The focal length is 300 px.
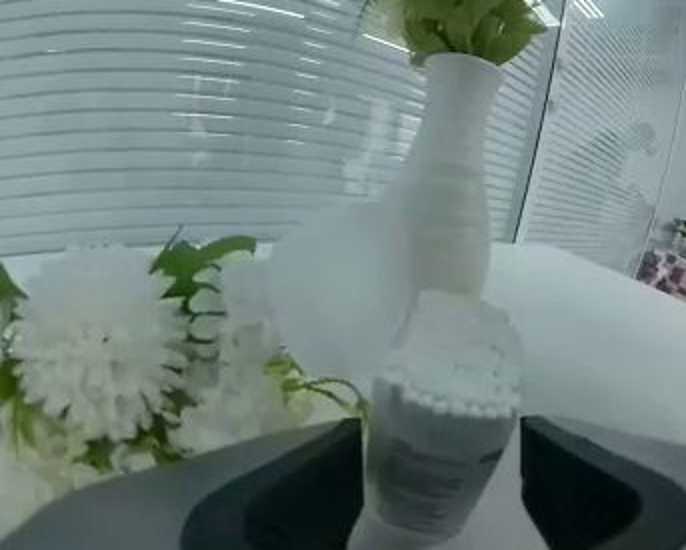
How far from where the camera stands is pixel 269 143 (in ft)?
1.312

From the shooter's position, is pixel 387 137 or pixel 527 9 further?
pixel 387 137

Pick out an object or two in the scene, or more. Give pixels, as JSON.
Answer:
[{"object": "cotton swab container", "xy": [441, 421]}]

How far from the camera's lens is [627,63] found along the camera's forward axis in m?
0.534

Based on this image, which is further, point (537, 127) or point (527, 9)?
point (537, 127)

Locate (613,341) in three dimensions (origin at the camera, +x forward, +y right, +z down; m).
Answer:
(0.240, 0.292, 0.077)

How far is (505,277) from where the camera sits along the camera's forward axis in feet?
1.348

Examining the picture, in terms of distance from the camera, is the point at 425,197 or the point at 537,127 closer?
the point at 425,197

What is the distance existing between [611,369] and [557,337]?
0.217 ft

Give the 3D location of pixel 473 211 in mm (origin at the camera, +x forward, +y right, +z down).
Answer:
(188, 85, -45)

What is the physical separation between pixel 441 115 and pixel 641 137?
119.4cm

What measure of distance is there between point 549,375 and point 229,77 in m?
0.481

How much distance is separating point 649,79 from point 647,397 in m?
1.237

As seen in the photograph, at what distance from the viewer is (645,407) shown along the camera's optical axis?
15.0cm

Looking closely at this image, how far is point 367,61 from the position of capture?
393 mm

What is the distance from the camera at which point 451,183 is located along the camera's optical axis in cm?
18.5

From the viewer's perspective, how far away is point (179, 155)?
368 mm

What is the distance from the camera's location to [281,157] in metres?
0.412
